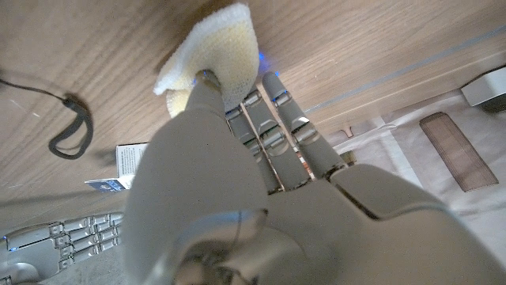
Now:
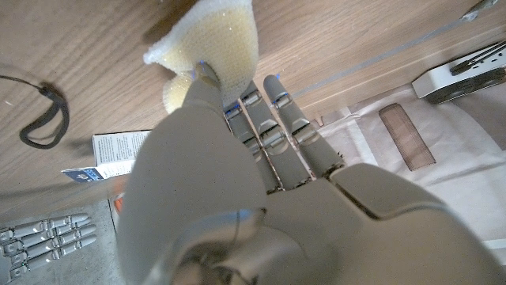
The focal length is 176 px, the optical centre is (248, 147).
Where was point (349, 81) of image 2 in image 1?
[387, 87]
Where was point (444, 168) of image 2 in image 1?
out of view
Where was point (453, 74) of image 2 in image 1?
out of view
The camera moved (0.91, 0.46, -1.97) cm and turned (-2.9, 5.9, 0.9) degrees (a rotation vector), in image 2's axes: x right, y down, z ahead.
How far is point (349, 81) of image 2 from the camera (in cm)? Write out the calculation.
Same point in image 1: (387, 87)
Lens distortion: small, but non-square pixels can throw off triangulation
Estimated depth: about 32.0 cm
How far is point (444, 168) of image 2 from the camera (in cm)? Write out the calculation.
Same point in image 1: out of view, so can't triangulate
Estimated depth: about 40.3 cm
